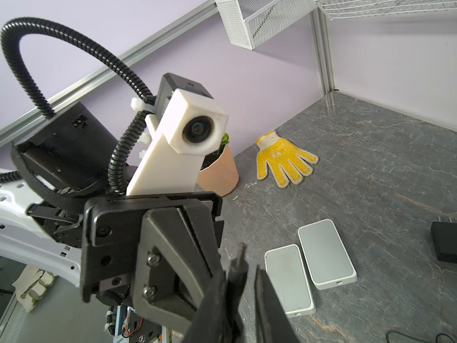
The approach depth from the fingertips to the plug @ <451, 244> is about 0.148 meters.
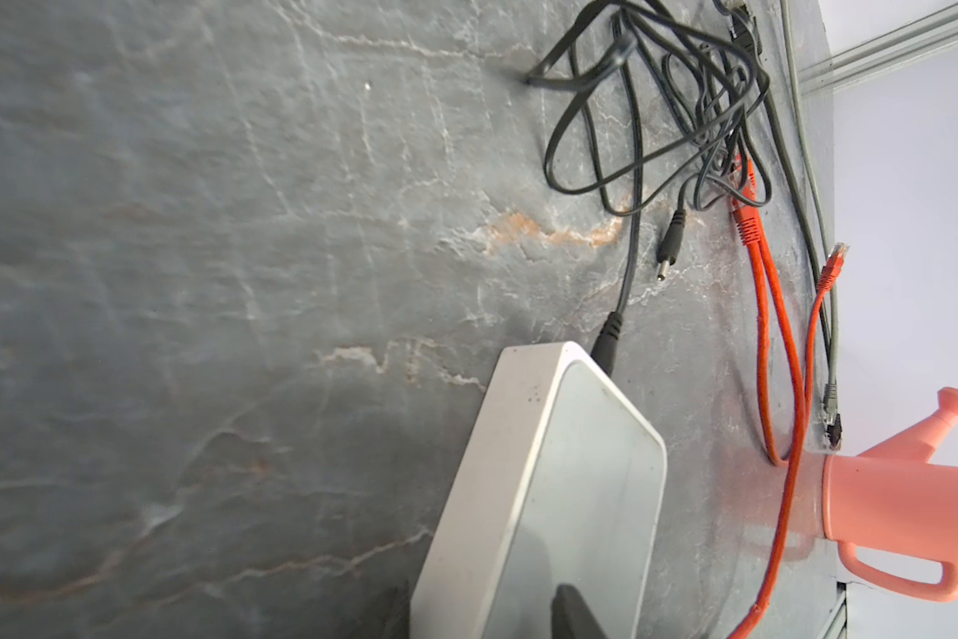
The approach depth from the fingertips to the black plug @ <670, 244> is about 0.143 meters.
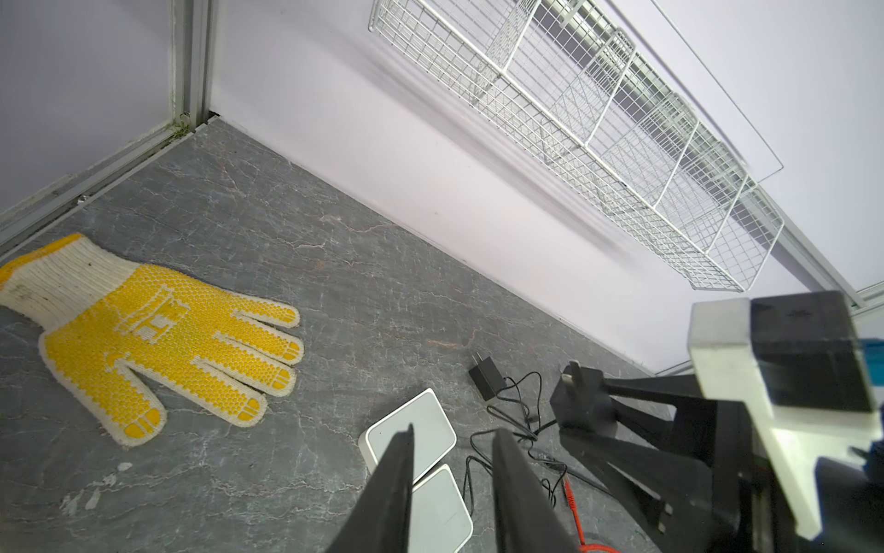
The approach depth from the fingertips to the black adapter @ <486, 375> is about 0.288 meters.
